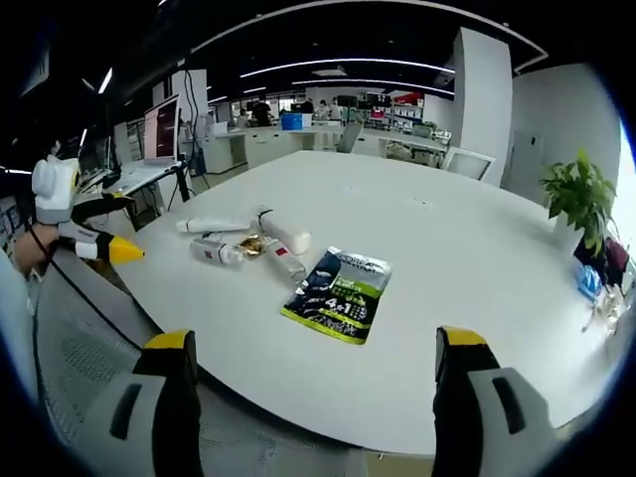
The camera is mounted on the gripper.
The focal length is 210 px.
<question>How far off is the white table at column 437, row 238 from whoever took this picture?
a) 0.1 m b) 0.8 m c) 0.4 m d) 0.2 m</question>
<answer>c</answer>
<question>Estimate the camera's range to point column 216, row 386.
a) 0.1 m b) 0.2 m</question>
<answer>b</answer>
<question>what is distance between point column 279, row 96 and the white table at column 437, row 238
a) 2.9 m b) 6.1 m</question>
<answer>b</answer>
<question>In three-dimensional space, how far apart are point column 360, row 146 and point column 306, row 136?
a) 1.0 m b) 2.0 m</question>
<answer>a</answer>
